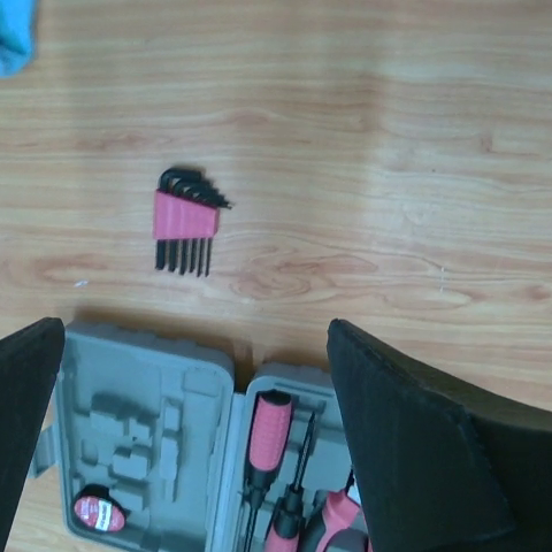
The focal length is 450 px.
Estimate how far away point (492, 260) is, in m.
0.226
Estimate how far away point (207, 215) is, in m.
0.246
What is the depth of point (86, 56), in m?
0.232
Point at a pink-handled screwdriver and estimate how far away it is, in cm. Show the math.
Location: (274, 411)
Endpoints: (246, 468), (276, 474)
Apparent size = √((276 - 246)² + (474 - 468)²) = 31 px
True size ≈ 2.0 cm
Distance = focal length × true size / apparent size = 450 × 2.0 / 31 = 29.0 cm
